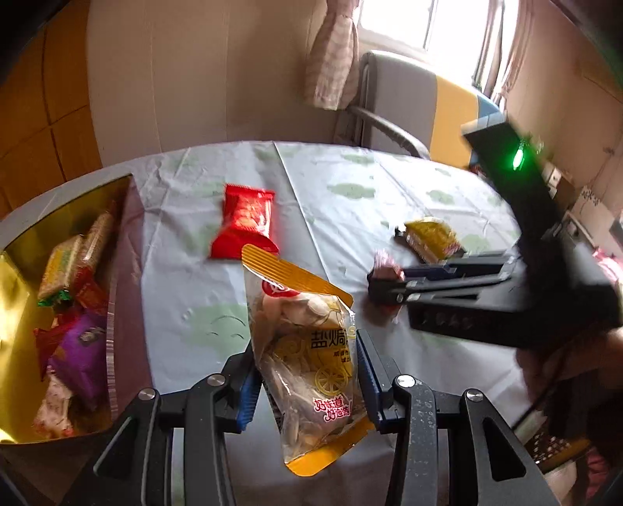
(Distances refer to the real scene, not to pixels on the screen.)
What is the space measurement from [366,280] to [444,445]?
154 mm

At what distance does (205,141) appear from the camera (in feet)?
3.564

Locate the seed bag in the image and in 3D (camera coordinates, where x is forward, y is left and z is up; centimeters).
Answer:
(307, 350), at (8.8, 0.1, -3.0)

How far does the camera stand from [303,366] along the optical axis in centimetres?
8.6

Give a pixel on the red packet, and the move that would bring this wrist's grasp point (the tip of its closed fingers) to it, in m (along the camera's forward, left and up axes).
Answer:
(245, 222), offset (0.089, 0.061, 0.082)

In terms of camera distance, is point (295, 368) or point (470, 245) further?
point (470, 245)

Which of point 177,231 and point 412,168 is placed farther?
point 412,168

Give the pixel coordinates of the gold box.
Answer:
[23,280]

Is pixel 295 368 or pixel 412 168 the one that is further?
pixel 412 168

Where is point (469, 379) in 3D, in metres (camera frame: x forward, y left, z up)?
(0.151, -0.133, -0.090)

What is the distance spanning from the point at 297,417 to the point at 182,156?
1.435 feet

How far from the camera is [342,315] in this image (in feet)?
0.309

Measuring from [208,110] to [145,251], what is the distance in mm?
1173

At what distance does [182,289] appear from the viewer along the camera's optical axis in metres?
0.178

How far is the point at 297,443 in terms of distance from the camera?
0.073 m

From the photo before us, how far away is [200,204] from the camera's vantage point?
25.4cm

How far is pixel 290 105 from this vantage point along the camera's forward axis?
1045 mm

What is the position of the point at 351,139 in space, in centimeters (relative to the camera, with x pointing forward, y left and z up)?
(113.8, -22.7, 71.3)

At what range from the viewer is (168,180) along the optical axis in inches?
11.33

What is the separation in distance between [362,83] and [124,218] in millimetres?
1211
